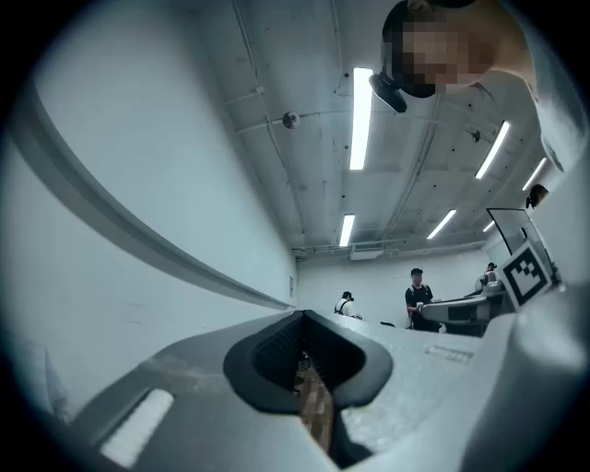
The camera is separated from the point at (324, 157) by 2.01 m.
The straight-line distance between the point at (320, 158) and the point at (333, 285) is 3.47 m.
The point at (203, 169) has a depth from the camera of 0.96 m.
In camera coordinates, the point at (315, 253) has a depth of 4.63 m.
